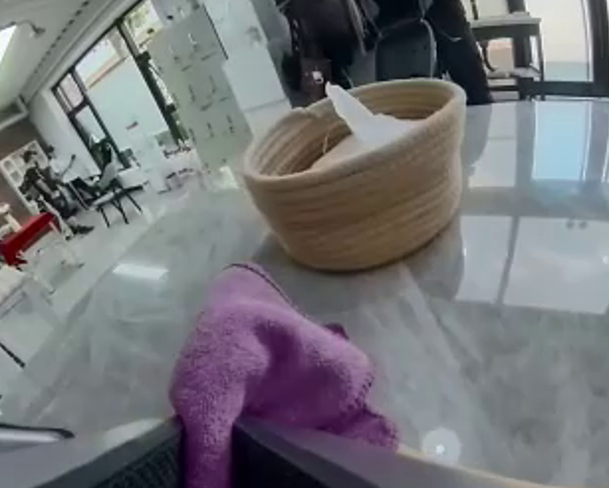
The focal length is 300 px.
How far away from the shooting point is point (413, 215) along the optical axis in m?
0.218

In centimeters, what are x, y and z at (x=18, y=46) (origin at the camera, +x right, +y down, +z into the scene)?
(-330.8, -267.8, 229.4)

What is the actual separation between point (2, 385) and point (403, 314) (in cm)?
145.9

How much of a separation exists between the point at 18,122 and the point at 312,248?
5.783 metres

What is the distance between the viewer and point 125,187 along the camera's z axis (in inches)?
153.26

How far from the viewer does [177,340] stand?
0.721ft

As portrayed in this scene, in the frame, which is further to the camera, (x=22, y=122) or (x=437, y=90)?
(x=22, y=122)

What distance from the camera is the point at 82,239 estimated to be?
363.3 cm

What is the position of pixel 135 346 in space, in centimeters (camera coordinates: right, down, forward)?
(-14.4, 9.1, 22.4)

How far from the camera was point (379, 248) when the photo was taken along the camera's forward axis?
0.220 m

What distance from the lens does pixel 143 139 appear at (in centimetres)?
372.5

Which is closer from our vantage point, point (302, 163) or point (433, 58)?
point (302, 163)

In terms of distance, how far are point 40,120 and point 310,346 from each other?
5806mm

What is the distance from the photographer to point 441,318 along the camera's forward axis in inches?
7.37

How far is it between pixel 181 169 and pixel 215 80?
1.633 m

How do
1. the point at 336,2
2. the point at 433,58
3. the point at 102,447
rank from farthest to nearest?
the point at 336,2 → the point at 433,58 → the point at 102,447

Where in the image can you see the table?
(604, 340)

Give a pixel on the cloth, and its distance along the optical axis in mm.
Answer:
(264, 371), 99 mm

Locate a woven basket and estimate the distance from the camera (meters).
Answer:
[352,171], 0.181 meters

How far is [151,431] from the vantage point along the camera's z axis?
7.6cm
